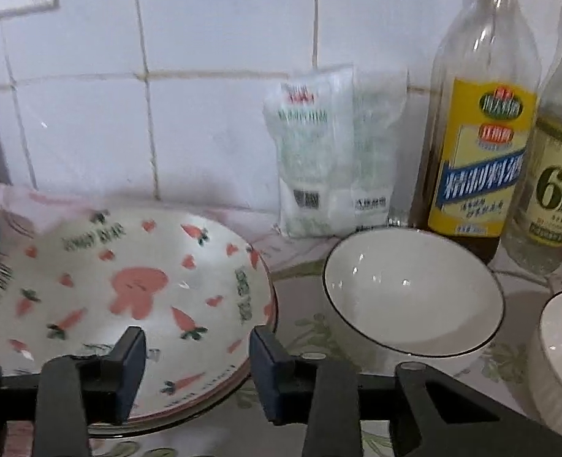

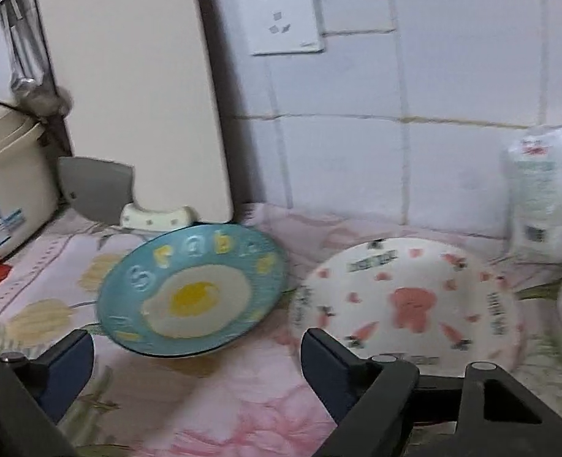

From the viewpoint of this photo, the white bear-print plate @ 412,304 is forty-one centimetres away.
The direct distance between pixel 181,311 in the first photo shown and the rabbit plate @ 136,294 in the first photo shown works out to four centimetres.
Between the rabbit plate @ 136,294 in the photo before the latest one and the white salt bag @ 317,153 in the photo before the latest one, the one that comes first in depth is the rabbit plate.
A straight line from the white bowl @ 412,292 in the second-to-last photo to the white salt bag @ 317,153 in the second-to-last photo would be thirteen centimetres long.
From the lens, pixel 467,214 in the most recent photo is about fifty centimetres away.
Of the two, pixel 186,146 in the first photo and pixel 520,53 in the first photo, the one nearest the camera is pixel 520,53 in the first photo.
